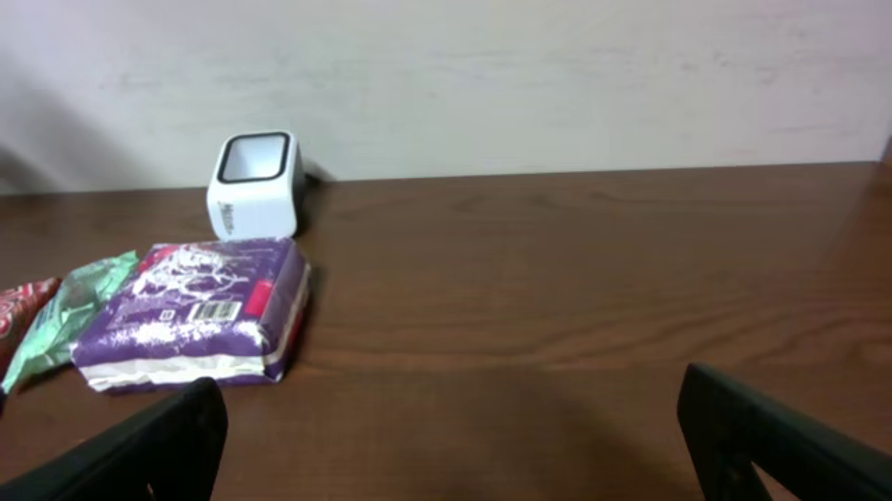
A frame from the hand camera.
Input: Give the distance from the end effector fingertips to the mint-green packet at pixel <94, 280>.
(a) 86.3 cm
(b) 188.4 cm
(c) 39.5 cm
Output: c
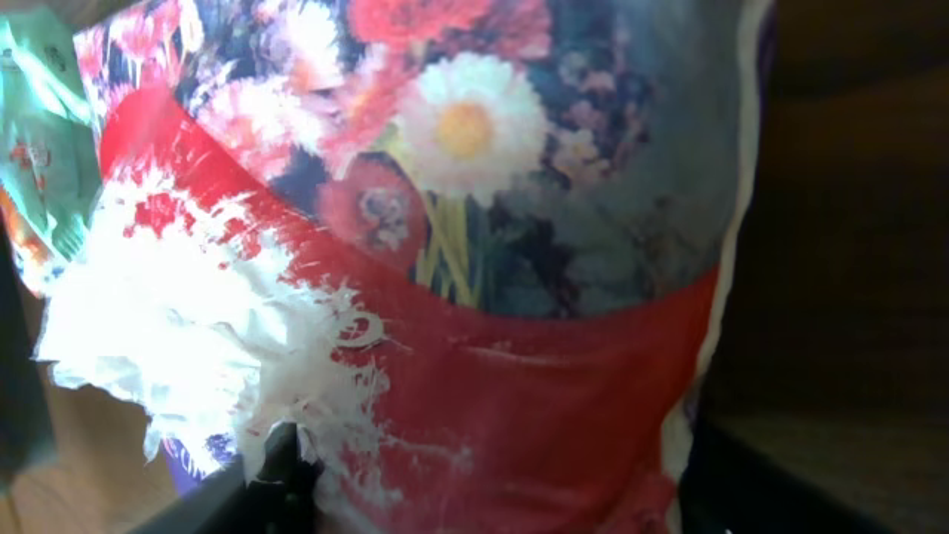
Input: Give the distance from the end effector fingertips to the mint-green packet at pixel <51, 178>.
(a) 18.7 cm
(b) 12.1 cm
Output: a
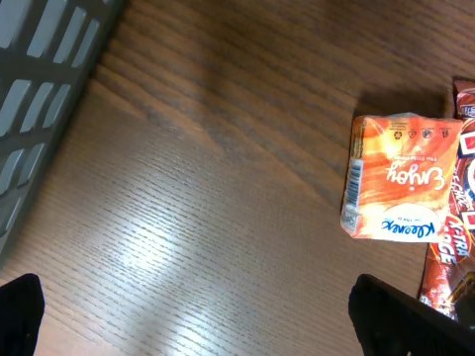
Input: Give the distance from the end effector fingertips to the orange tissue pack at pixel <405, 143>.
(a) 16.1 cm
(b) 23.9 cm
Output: a
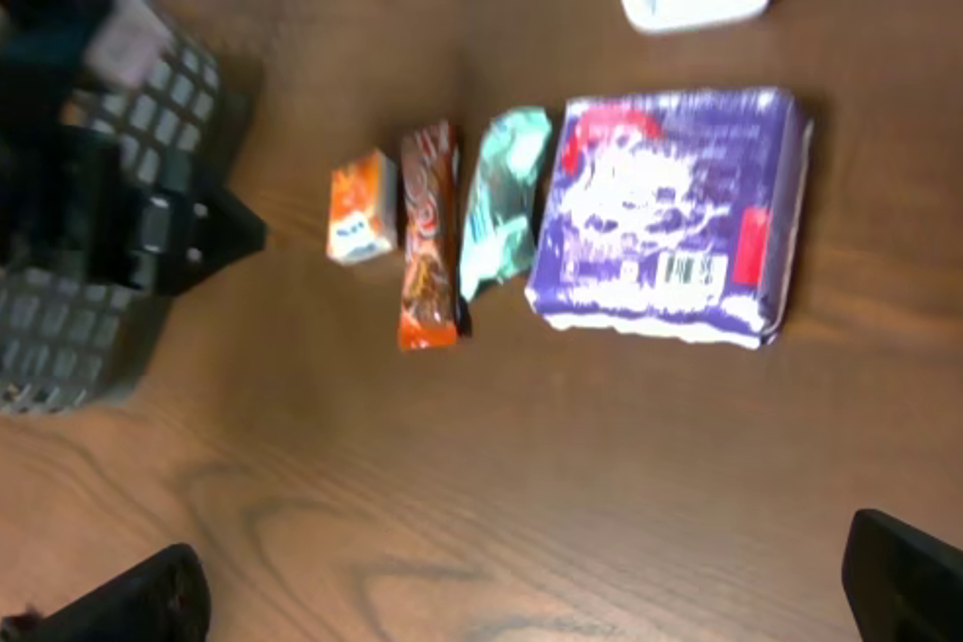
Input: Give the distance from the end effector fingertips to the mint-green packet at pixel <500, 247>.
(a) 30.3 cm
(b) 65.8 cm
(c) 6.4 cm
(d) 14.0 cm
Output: a
